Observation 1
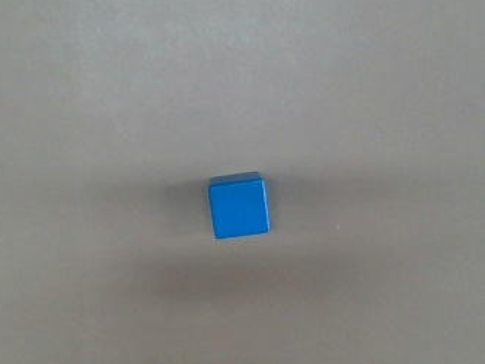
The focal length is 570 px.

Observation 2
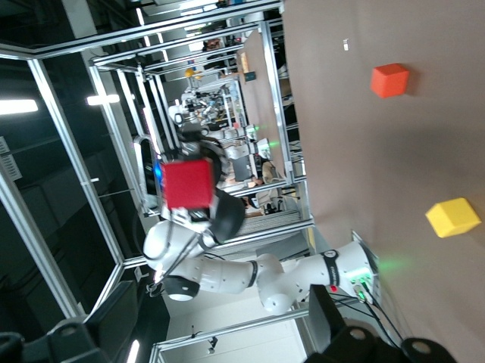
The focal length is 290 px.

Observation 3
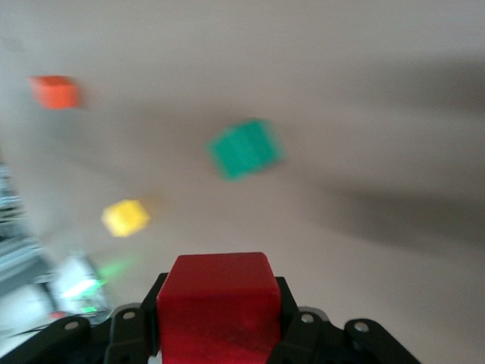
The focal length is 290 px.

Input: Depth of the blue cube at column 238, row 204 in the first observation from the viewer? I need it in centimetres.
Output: 50.3 cm
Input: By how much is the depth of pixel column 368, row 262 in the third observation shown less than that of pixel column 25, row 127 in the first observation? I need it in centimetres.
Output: 21.7 cm
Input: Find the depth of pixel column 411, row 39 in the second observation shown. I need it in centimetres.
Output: 55.7 cm
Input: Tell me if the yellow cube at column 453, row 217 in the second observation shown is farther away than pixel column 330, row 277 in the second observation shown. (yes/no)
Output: no
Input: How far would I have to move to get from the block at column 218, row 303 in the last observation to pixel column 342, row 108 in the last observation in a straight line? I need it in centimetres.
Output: 21.6 cm
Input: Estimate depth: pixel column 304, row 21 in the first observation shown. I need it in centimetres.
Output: 52.4 cm
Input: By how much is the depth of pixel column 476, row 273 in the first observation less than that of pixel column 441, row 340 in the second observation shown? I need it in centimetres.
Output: 12.5 cm
